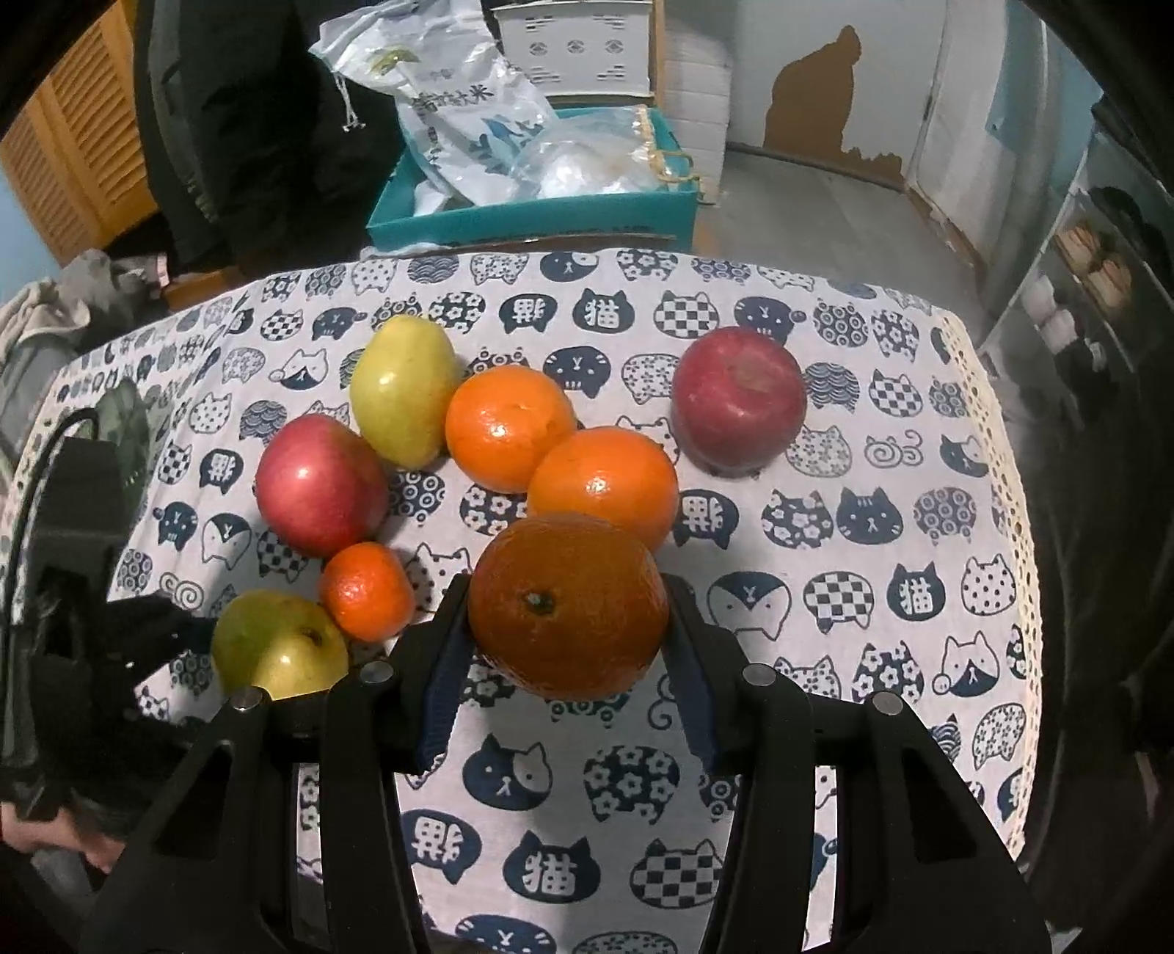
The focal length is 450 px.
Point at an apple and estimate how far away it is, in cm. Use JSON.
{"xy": [739, 395], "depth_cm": 19.0}
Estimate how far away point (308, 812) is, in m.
0.14
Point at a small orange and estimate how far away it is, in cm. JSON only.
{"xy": [507, 415], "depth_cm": 20.4}
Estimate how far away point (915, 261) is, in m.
0.87
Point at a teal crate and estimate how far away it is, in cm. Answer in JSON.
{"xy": [666, 210], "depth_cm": 39.4}
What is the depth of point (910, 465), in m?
0.21
